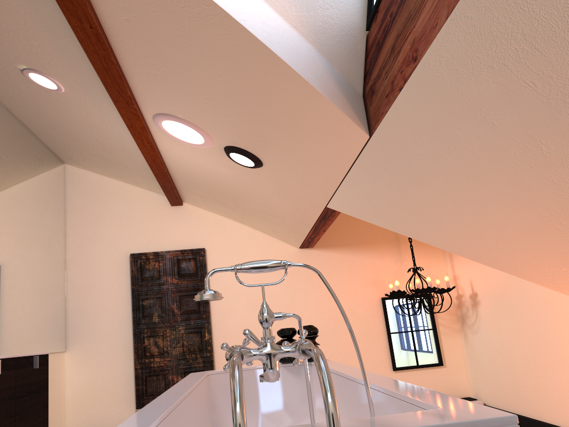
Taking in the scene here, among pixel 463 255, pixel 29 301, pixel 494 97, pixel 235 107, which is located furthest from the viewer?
pixel 29 301

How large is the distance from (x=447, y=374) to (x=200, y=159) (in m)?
2.86

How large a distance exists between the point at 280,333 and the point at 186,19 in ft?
5.93

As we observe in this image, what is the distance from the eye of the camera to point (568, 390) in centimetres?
300

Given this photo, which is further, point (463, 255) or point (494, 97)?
point (463, 255)

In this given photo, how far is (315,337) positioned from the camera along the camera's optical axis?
2.87 m

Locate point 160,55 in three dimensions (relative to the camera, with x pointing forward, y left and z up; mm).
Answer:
(2026, 509, 729)

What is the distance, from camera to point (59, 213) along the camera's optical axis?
4217mm

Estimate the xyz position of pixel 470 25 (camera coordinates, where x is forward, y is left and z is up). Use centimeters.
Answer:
(119, -45, 50)

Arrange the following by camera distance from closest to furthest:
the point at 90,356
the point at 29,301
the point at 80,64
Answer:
the point at 80,64, the point at 29,301, the point at 90,356

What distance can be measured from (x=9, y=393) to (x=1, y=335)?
854 millimetres

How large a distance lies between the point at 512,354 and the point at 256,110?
8.83 feet

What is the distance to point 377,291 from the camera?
443 centimetres

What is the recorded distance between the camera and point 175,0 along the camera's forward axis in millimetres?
1641

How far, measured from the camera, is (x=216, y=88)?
6.96ft

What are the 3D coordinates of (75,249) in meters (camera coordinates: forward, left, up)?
(4.31, 1.83, -0.15)

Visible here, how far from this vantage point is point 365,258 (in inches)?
177

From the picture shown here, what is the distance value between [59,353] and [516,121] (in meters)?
3.84

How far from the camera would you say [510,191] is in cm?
152

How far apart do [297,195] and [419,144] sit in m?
1.38

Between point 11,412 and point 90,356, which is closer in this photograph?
point 11,412

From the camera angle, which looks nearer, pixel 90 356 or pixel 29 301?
pixel 29 301

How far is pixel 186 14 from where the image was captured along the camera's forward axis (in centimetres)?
169
